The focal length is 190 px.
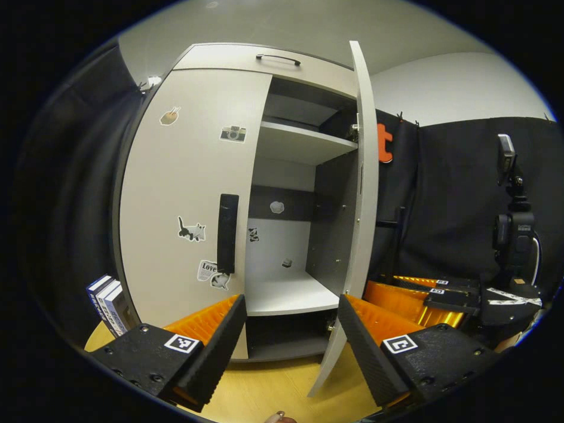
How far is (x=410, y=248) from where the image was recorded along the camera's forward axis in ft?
3.189

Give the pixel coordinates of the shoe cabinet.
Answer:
[246, 55]

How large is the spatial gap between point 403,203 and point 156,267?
46.95 inches

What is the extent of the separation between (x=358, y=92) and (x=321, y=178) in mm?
356

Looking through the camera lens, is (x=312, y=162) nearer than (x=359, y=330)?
No

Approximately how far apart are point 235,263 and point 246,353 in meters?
0.303

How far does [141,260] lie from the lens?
10.82 inches

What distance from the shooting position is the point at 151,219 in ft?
0.925

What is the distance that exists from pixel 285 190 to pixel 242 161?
0.376 m

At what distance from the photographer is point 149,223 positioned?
28.1 cm

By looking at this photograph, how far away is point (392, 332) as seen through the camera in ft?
0.244

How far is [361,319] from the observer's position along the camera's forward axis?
9.6 centimetres

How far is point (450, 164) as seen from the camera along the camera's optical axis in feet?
2.506

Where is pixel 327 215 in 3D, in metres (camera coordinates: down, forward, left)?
(0.014, 0.584, -0.143)

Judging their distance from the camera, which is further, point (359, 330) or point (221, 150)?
point (221, 150)

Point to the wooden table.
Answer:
(270, 389)

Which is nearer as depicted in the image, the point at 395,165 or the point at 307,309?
the point at 307,309

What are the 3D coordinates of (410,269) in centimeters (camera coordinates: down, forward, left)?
(41.4, 94.5, -79.5)

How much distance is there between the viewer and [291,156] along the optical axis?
0.606 meters
